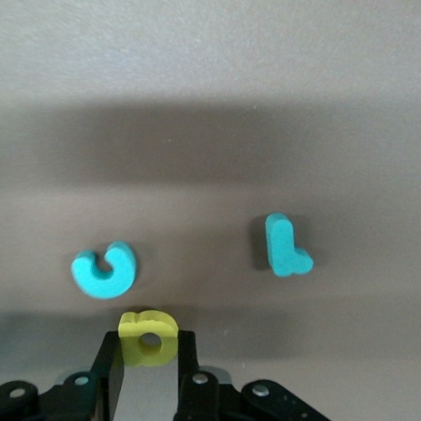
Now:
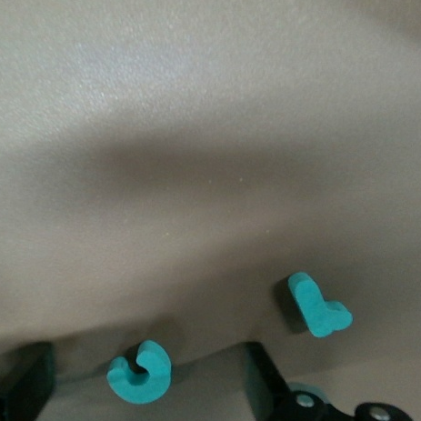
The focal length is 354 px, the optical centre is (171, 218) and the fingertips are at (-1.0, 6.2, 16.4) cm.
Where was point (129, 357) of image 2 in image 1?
[98, 253]
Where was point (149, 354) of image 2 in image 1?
[118, 253]
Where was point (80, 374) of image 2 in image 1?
[45, 258]
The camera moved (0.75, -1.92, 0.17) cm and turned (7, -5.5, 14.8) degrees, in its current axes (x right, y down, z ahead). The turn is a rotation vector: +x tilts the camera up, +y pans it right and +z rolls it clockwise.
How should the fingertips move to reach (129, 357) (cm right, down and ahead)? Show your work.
In image 1: (98, 253)
Lens distortion: small
With the camera's turn undone = (98, 253) rotated by (-7, 5.5, -14.8) degrees = (148, 310)
Parallax in y = 310 - 357 = -47 px
Pixels from centre = 310 - 218 = 92 px
Depth = (focal length * move down - pixels from centre * move ahead) / parallax = (354 * (-1.92) - 92 * 0.17) / (-47) = (-679.68 - 15.64) / (-47) = -695.32 / (-47) = 14.8 cm
Right of the camera = (x - centre x) * depth / focal length = (129 - 171) * 14.8 / 354 = -1.8 cm
Down from the camera = (y - centre y) * depth / focal length = (357 - 218) * 14.8 / 354 = 5.8 cm
From the fingertips = (right, down, depth) - fingertips = (-1.8, 5.8, 14.8) - (-1.0, 6.2, 16.4) = (-0.8, -0.4, -1.6) cm
If I closed now, would that point be between the fingertips? yes
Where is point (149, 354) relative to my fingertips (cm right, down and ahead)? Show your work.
In image 1: (118, 253)
Lens distortion: small
With the camera's turn undone = (118, 253) rotated by (-7, 5.5, -14.8) degrees = (168, 305)
Parallax in y = 305 - 354 = -49 px
Pixels from centre = 305 - 218 = 87 px
Depth = (focal length * move down - pixels from centre * move ahead) / parallax = (354 * (-1.92) - 87 * 0.17) / (-49) = (-679.68 - 14.79) / (-49) = -694.47 / (-49) = 14.2 cm
Right of the camera = (x - centre x) * depth / focal length = (149 - 171) * 14.2 / 354 = -0.9 cm
Down from the camera = (y - centre y) * depth / focal length = (354 - 218) * 14.2 / 354 = 5.5 cm
From the fingertips = (right, down, depth) - fingertips = (-0.9, 5.5, 14.2) - (-1.0, 6.2, 16.4) = (0.1, -0.7, -2.2) cm
If I closed now, would that point be between the fingertips? yes
